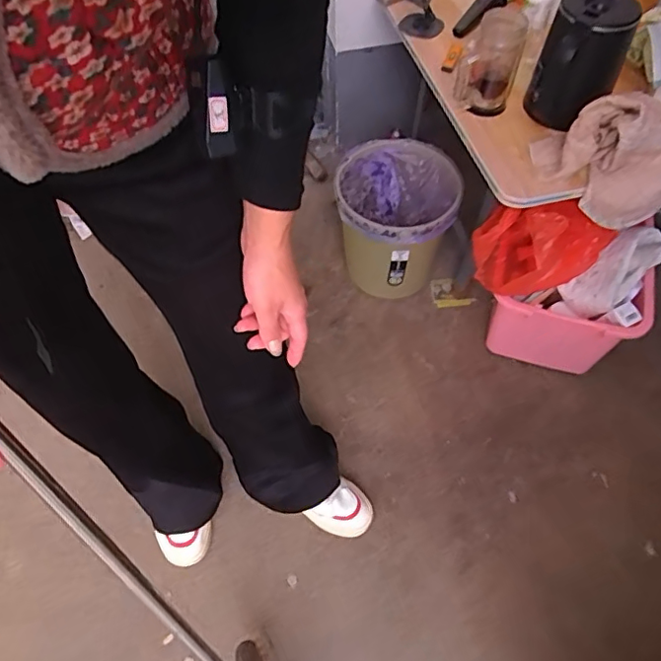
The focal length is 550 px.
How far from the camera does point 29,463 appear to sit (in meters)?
0.461

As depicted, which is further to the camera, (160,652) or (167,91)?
(160,652)

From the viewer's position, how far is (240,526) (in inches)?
40.38

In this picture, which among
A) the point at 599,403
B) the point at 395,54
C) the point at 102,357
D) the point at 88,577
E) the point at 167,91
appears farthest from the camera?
the point at 395,54

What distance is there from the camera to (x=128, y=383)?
35.87 inches

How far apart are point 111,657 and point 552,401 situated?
0.977 m

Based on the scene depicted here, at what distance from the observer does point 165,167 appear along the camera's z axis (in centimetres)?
50.8

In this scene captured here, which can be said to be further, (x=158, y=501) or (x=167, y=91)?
(x=158, y=501)

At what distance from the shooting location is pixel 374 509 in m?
1.040

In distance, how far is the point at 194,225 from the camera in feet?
1.771

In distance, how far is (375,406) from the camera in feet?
3.800

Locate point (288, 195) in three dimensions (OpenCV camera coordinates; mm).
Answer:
(-38, -122, 499)

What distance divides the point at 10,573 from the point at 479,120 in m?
1.153

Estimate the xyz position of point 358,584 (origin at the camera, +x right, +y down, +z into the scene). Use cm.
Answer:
(5.0, 45.5, 97.5)

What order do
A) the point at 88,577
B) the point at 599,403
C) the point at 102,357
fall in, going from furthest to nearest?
1. the point at 599,403
2. the point at 88,577
3. the point at 102,357

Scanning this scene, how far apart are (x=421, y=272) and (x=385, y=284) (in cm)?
9.0

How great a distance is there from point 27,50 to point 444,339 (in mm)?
1094

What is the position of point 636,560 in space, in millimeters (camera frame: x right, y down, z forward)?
(552, 415, 979)

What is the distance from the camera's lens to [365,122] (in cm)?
138.8

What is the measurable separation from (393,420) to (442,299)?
32.8 centimetres

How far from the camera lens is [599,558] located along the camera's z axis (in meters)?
0.983

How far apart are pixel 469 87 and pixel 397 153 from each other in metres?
0.302
